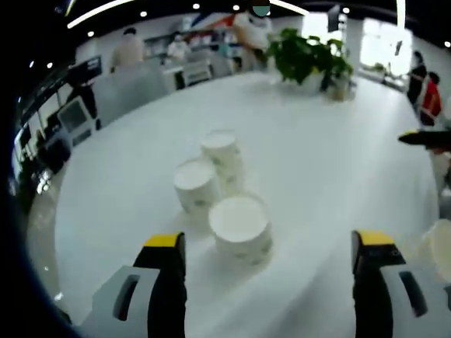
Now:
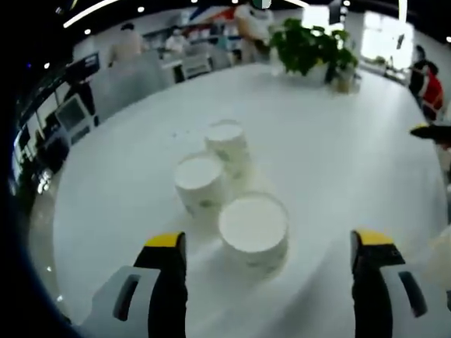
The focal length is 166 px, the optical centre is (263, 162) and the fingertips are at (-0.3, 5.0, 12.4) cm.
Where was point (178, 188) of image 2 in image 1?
[177, 189]
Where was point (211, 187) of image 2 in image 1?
[207, 189]
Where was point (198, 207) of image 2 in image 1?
[194, 206]
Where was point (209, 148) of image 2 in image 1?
[205, 154]
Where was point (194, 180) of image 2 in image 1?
[191, 182]
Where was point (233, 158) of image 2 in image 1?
[227, 163]
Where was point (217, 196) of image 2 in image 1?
[211, 197]
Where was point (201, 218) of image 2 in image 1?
[196, 216]
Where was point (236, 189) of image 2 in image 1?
[229, 191]
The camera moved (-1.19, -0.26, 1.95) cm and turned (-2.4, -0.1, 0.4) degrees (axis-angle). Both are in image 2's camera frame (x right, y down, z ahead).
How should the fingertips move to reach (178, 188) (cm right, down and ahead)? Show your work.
Match in image 1: (177, 189)
Lens distortion: too large to triangulate
Estimated depth ≈ 14.1 cm
Right of the camera ≈ -8.1 cm
Down from the camera ≈ 2.4 cm
From the fingertips = (right, down, depth) - fingertips = (-8.1, 2.4, 14.1) - (-0.3, 5.0, 12.4) = (-7.8, -2.6, 1.7) cm
Between the fingers? no
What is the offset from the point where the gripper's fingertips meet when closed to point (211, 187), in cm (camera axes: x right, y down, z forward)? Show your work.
Match in image 1: (207, 189)
Lens distortion: small
Corrected for the turn = (207, 189) rotated by (2.4, 0.1, -0.4) degrees = (208, 182)
Parallax in y = 182 - 187 = -5 px, too small to triangulate
Estimated depth ≈ 14.4 cm
Right of the camera ≈ -4.7 cm
Down from the camera ≈ 2.2 cm
From the fingertips = (right, down, depth) - fingertips = (-4.7, 2.2, 14.4) - (-0.3, 5.0, 12.4) = (-4.4, -2.8, 2.0) cm
Between the fingers? no
